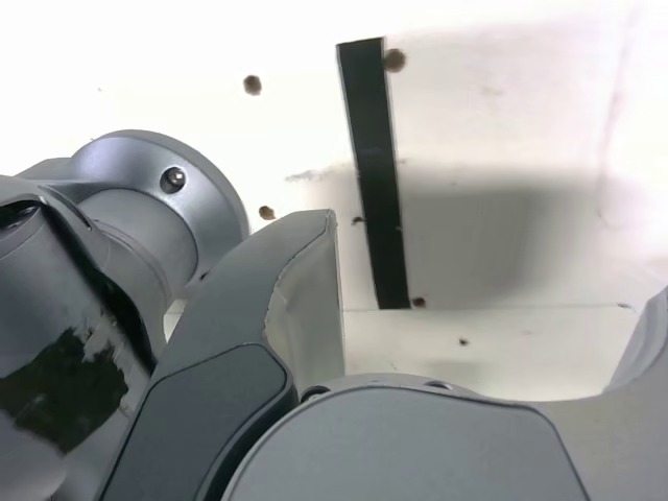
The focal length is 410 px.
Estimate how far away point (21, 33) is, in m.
0.187
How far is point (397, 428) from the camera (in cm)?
5.5
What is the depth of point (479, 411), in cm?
5.6
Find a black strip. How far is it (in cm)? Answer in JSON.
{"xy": [360, 57], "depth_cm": 17.1}
